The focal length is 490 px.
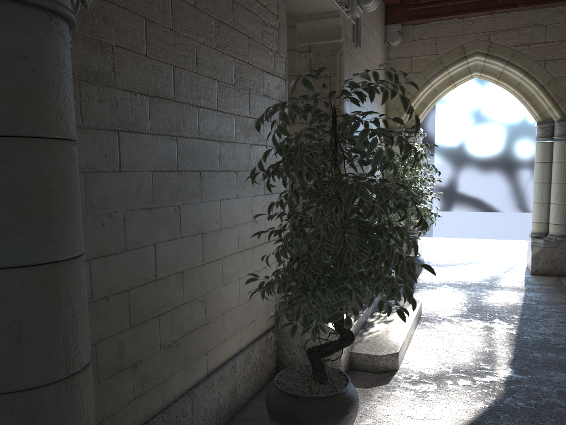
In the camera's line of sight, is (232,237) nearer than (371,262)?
No

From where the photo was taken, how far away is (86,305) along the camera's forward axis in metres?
1.03

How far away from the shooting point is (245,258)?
2.56 meters

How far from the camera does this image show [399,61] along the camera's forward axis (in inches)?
234

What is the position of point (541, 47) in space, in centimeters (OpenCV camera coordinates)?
(283, -205, 537)

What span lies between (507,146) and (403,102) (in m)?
6.26

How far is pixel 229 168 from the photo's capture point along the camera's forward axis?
7.76ft

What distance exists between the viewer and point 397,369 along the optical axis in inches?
119

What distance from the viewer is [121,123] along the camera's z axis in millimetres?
1652

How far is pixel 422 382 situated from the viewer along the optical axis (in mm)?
2841

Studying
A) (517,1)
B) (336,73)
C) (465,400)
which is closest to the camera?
(465,400)

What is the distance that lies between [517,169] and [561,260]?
86.4 inches

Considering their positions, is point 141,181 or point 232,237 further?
point 232,237

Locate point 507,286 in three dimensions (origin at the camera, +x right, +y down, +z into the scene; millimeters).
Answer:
(2345, 533, 5124)

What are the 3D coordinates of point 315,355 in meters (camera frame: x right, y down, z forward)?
(0.14, 0.52, 2.12)

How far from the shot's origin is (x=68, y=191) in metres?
0.95

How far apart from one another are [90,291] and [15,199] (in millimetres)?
731

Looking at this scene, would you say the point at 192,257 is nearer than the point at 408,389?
Yes

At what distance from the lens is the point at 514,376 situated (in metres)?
2.90

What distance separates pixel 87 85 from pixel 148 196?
445mm

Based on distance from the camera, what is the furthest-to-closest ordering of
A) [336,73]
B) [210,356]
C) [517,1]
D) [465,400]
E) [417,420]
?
[517,1] → [336,73] → [465,400] → [417,420] → [210,356]

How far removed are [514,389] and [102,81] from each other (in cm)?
258

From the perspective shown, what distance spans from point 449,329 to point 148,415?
8.63 ft
